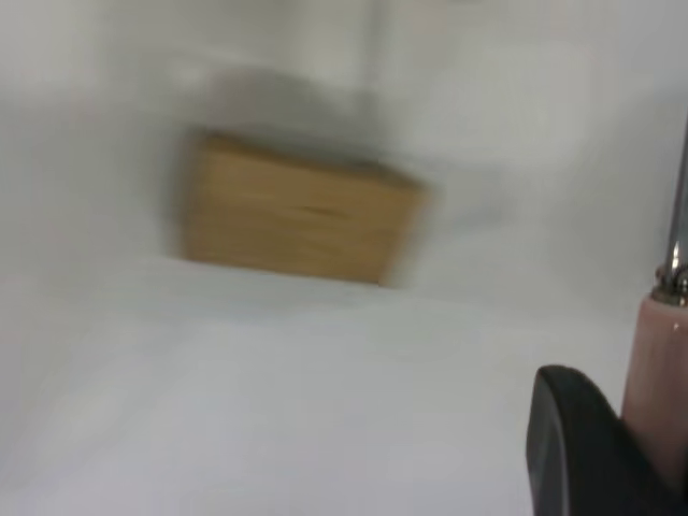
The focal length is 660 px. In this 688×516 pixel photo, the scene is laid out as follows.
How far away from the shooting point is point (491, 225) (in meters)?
0.24

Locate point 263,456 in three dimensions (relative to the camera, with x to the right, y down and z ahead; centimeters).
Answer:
(-3.2, 6.9, 23.9)

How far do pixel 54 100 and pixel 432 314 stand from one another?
141mm

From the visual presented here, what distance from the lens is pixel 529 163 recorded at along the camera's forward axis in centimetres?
23.3

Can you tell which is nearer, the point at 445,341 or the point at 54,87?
the point at 54,87

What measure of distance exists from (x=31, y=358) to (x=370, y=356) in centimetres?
11.1

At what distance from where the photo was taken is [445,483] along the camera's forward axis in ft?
0.88

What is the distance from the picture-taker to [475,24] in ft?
0.68

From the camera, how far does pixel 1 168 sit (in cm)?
18.3

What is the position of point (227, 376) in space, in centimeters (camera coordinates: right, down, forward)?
(-4.2, 3.8, 22.5)

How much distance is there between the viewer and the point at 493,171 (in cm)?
22.9

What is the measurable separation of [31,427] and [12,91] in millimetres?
104

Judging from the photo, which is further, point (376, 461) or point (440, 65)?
point (376, 461)

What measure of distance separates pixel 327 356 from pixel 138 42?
0.12 m

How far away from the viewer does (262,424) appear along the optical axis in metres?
0.23

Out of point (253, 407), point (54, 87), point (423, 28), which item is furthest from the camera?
point (253, 407)

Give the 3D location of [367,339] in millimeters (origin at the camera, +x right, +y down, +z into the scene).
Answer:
(6, 26, 235)

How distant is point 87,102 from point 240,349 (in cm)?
9.2

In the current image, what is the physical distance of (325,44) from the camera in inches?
7.87

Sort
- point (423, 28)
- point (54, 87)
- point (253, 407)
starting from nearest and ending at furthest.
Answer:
point (54, 87) < point (423, 28) < point (253, 407)

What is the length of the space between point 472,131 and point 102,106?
116mm

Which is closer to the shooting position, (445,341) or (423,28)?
(423,28)

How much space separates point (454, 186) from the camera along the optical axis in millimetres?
227
